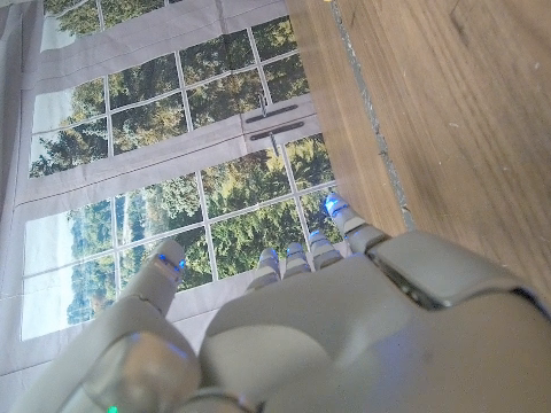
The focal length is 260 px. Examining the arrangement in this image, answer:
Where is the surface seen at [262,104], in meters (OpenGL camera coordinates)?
(-0.029, 0.218, -0.607)

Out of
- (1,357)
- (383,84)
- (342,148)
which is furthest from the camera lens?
(1,357)

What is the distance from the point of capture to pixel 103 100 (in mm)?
671

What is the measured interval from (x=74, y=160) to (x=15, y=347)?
368mm

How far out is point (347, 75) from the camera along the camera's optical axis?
0.327 metres

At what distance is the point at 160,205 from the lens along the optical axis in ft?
1.850

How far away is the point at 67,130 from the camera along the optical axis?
65.5 centimetres

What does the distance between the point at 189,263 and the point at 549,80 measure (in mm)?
526

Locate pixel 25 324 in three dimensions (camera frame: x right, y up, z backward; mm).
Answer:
(-485, -211, -514)

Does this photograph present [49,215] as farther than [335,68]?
Yes

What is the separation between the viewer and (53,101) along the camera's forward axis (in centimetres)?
68.9

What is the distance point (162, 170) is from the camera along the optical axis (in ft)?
1.934

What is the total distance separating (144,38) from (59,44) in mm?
261

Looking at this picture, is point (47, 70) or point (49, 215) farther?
point (47, 70)

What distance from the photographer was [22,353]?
49.6 centimetres

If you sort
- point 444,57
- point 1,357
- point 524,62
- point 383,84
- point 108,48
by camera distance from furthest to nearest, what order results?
point 108,48, point 1,357, point 383,84, point 444,57, point 524,62

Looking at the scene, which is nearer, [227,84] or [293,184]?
[293,184]

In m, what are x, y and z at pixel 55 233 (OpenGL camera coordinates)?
(-0.473, -0.054, -0.570)

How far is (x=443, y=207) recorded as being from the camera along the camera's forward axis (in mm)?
185

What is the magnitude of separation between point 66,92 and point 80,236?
15.03 inches

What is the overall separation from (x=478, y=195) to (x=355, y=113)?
208 mm

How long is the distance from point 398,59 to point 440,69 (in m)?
0.053

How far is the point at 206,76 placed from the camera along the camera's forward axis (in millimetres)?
650
